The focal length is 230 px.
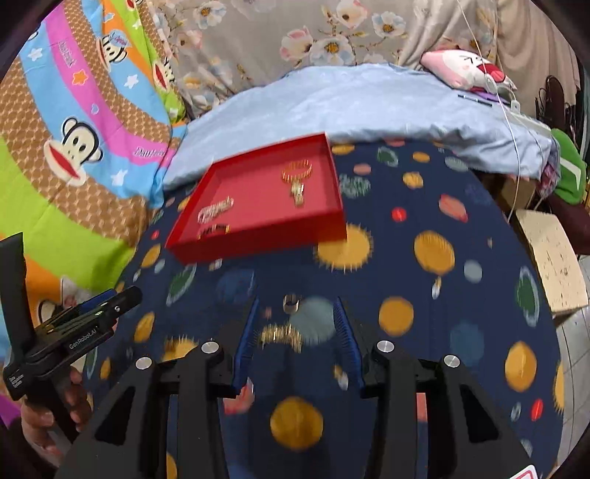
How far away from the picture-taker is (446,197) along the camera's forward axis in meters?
0.276

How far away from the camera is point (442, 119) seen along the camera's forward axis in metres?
0.390

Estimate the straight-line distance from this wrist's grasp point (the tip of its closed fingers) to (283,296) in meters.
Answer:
0.116

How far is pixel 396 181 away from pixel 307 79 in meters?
0.887

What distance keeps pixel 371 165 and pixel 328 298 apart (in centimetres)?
25.8

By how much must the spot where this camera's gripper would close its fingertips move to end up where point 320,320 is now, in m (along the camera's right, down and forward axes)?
(0.023, 0.034, 0.087)

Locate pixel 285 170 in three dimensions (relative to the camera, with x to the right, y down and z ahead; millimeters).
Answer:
(-19, -148, 419)

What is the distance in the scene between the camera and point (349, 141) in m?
0.425

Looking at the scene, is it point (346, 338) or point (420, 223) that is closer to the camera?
point (346, 338)

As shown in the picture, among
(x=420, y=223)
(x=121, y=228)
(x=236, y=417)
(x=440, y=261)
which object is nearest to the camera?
(x=236, y=417)

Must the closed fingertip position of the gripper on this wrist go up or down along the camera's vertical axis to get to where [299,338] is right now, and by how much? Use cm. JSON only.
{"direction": "down", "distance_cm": 5.0}

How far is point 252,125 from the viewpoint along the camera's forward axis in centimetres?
57.7

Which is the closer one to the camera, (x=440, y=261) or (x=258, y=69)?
(x=440, y=261)

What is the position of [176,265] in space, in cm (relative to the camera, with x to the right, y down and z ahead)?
(-18.9, 2.7, 32.7)

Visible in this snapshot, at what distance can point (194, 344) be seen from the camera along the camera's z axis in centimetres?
22.9

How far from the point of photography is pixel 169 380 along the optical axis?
0.060 meters

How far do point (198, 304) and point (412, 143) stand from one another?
19.04 inches

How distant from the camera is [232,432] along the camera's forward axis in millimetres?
156

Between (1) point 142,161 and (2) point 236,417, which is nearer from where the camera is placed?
(2) point 236,417

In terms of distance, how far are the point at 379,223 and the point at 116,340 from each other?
0.427 m

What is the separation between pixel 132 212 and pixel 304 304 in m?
0.468

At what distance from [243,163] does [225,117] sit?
0.495 m

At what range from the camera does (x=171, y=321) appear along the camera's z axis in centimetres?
25.8

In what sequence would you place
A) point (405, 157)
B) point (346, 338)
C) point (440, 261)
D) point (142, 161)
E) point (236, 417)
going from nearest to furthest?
point (346, 338), point (236, 417), point (440, 261), point (405, 157), point (142, 161)

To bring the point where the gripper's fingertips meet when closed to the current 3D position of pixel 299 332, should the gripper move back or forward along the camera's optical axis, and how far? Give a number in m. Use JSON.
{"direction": "forward", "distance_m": 0.084}

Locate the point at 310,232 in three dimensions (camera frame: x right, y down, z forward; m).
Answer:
(0.017, -0.018, 0.260)

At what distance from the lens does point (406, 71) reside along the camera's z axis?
76.7 cm
